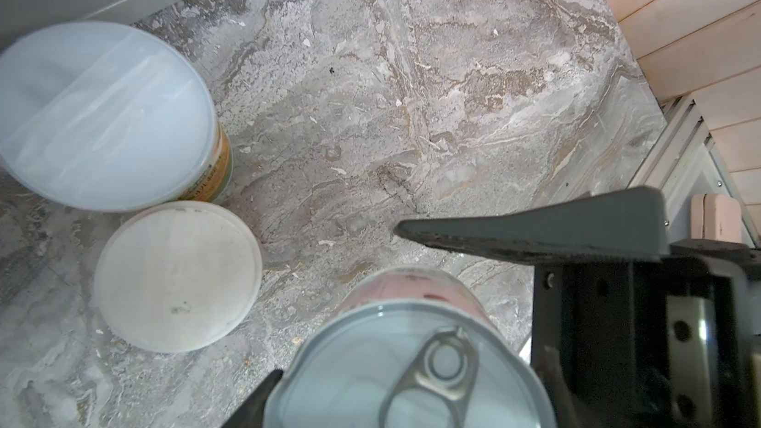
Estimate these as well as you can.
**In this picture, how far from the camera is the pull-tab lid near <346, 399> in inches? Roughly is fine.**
3 inches

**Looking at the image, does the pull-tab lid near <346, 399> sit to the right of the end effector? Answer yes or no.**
No

